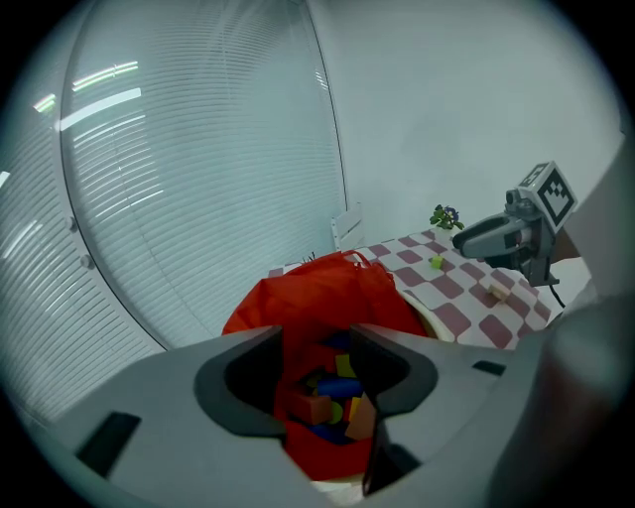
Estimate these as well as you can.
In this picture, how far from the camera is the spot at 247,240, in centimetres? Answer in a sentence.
The estimated depth of the spot at 247,240 from the camera is 51.1 cm.
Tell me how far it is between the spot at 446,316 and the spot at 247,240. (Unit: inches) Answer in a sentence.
Taking depth into account, the spot at 446,316 and the spot at 247,240 are 25.0 in apart.
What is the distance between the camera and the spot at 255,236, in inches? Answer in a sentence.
The spot at 255,236 appears at a camera distance of 21.0 in.
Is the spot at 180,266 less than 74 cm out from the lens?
Yes
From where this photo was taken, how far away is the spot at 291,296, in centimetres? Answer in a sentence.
Along the camera's viewing axis, the spot at 291,296 is 14.5 cm out.
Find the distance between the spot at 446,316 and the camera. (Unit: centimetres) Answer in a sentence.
From the viewpoint of this photo, the spot at 446,316 is 26.7 cm away.
